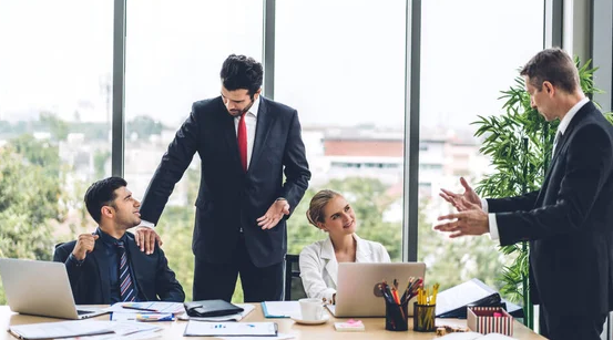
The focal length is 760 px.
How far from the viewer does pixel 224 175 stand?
3.58 meters

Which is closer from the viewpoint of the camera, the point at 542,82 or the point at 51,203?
the point at 542,82

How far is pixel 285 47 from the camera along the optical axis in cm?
429

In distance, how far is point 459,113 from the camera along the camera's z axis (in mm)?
4404

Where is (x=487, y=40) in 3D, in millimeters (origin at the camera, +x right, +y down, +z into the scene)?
(1051, -754, 4415)

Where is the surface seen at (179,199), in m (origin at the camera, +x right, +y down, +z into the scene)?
(-0.71, 0.17, 4.25)

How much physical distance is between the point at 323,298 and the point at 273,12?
1.86 meters

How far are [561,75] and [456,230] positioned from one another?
27.1 inches

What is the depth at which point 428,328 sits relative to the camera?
251 cm

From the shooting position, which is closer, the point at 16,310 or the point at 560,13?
the point at 16,310

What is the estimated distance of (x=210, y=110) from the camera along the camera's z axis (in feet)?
11.9

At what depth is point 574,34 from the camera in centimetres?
429

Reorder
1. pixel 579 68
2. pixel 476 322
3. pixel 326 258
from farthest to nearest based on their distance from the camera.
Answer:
1. pixel 579 68
2. pixel 326 258
3. pixel 476 322

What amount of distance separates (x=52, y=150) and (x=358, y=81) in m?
1.74

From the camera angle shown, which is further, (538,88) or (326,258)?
(326,258)

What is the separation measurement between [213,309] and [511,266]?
2.03 m

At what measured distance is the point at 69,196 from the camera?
4196 millimetres

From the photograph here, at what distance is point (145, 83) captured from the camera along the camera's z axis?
13.9 ft

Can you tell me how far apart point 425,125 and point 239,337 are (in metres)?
2.35

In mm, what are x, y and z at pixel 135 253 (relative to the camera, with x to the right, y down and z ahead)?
(-746, 363, 3335)

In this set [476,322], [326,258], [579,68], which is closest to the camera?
[476,322]

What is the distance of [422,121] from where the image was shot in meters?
4.42

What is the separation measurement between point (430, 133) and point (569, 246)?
6.05ft
